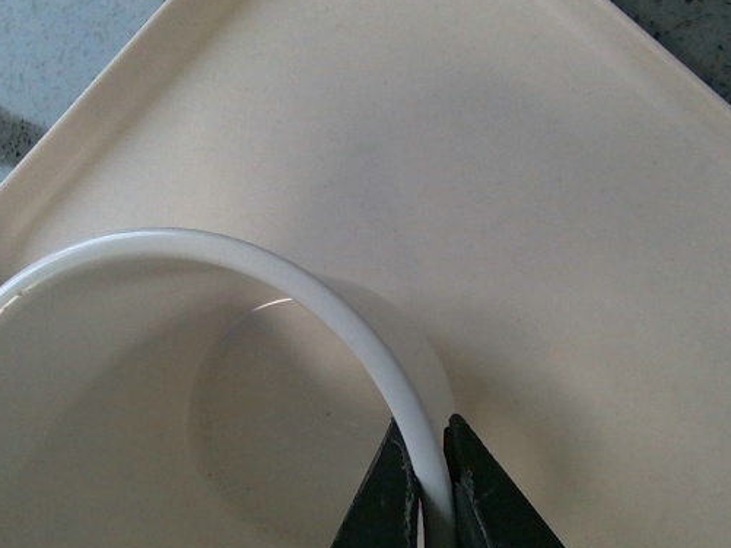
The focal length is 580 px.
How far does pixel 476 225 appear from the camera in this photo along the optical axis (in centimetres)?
18.4

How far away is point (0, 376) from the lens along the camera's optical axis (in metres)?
0.10

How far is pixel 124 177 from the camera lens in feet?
0.67

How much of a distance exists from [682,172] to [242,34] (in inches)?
5.91

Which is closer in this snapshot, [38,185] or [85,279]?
[85,279]

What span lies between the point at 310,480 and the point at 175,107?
133 millimetres

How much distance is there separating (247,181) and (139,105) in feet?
0.16

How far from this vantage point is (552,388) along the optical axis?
6.89 inches

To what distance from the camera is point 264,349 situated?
18.0cm

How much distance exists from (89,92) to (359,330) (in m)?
0.16

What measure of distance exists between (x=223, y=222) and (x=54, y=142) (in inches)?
2.52

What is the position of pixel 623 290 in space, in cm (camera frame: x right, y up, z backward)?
(7.9, -0.5, -17.5)

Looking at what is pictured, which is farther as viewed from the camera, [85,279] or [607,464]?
[607,464]

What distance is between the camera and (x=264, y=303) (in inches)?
7.07

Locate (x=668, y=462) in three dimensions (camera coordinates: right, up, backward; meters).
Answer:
(0.091, -0.057, -0.168)

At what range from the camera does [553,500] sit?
0.562 ft

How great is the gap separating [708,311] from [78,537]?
0.18 m

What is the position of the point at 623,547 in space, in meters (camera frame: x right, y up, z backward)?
(0.078, -0.082, -0.167)

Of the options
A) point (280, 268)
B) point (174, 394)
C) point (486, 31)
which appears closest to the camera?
point (280, 268)

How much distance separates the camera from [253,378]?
0.18 metres

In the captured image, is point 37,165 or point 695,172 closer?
point 695,172

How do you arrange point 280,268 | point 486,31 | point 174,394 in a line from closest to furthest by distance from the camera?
point 280,268
point 174,394
point 486,31

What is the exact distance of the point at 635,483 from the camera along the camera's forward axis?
6.63 inches
